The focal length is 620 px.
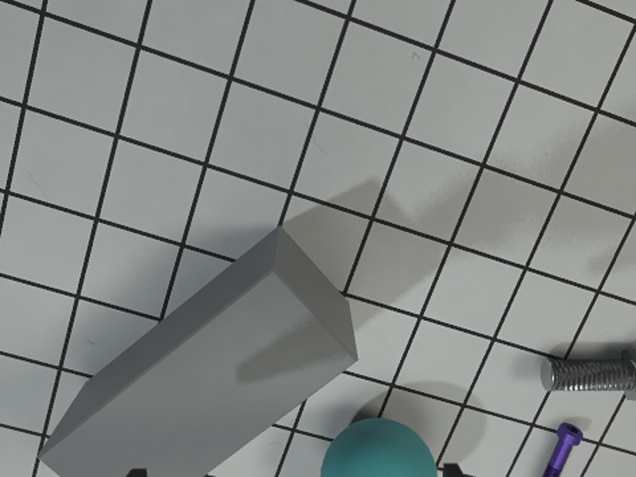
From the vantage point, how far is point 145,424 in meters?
0.191

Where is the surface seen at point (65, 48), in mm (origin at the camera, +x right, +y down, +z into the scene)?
(-80, -60, 201)

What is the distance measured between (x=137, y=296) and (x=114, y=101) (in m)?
0.069

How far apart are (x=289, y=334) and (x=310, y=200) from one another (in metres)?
0.054

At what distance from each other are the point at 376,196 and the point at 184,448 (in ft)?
0.338

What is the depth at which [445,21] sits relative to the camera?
0.200 metres

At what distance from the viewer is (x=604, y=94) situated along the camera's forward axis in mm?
208

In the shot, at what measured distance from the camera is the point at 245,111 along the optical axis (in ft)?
0.681

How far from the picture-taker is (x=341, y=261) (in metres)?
0.224

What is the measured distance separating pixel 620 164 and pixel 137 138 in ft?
0.547

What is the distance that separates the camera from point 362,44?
0.202 metres

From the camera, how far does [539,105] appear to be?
0.208 metres

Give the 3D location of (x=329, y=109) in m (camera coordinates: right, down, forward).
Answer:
(0.004, -0.043, 0.208)

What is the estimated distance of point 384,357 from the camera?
0.236 meters
